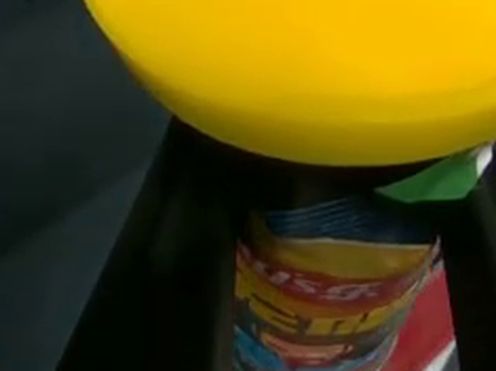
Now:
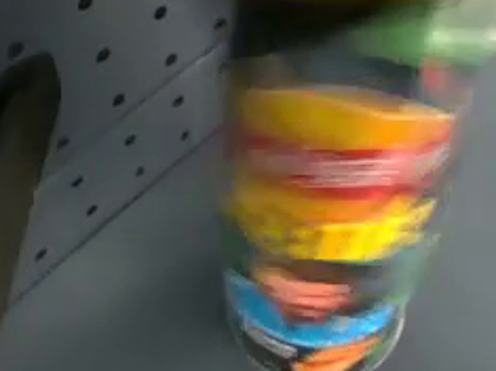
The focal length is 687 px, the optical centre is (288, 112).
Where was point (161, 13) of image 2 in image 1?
out of view
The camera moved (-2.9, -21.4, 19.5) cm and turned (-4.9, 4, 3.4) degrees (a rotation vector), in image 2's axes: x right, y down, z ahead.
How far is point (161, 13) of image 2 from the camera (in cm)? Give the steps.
Same point in image 1: out of view, so can't triangulate
Estimated depth ≈ 24.7 cm
